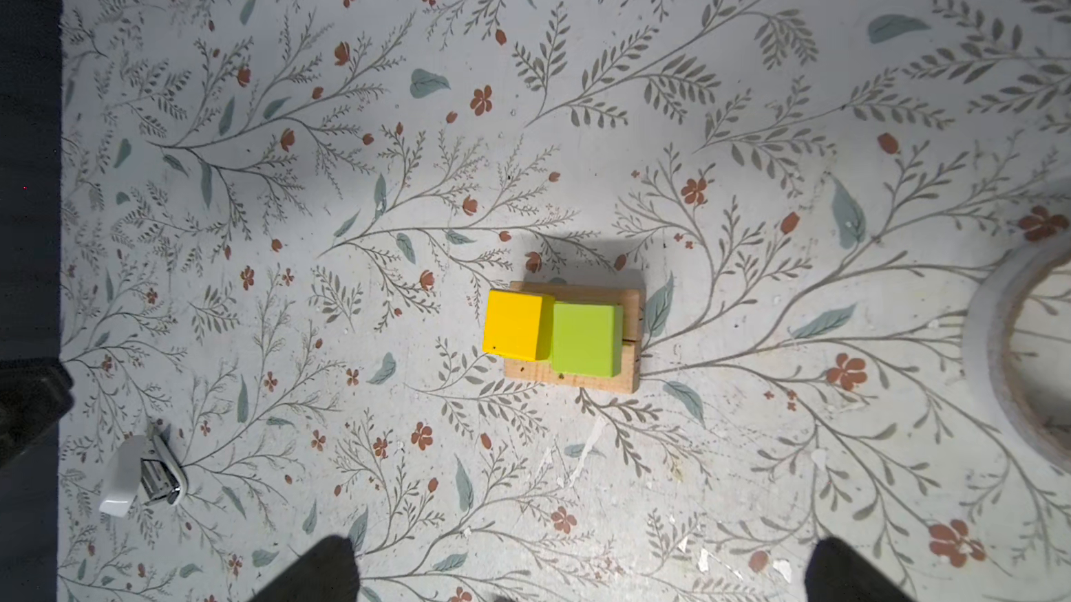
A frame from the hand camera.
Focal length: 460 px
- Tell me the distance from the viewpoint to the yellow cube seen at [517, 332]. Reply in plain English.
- Measured from the camera, the yellow cube seen at [517, 332] is 22.2 centimetres away.
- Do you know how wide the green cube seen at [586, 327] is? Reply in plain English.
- In reality, the green cube seen at [586, 327] is 3.2 centimetres wide.
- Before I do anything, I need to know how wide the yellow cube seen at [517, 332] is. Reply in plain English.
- Width-wise, the yellow cube seen at [517, 332] comes in at 3.3 centimetres.
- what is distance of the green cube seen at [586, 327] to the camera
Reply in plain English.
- The green cube seen at [586, 327] sits 20.9 centimetres from the camera.
